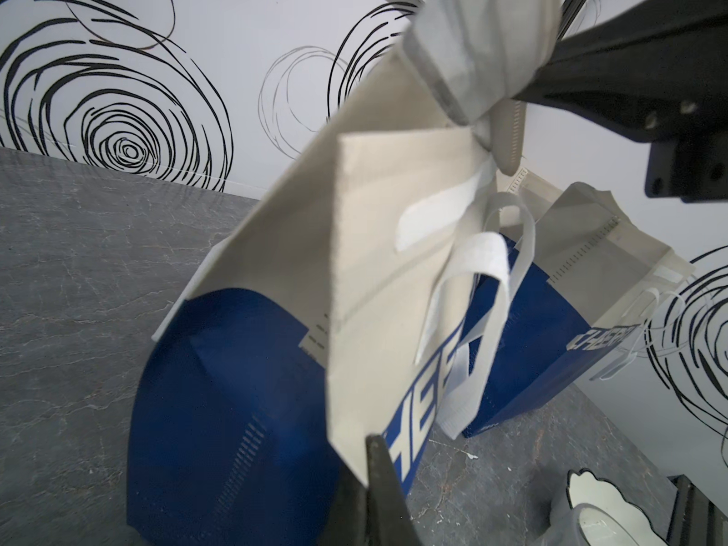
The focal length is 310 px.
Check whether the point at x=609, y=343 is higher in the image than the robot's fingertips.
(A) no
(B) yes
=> (B)
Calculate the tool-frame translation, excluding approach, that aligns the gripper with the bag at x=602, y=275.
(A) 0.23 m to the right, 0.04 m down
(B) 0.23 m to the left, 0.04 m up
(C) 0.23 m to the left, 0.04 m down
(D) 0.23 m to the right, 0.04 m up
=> (A)
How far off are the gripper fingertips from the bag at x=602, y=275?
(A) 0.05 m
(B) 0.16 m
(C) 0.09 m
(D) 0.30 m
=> (D)
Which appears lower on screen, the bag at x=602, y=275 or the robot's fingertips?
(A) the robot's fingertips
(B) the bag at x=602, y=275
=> (A)
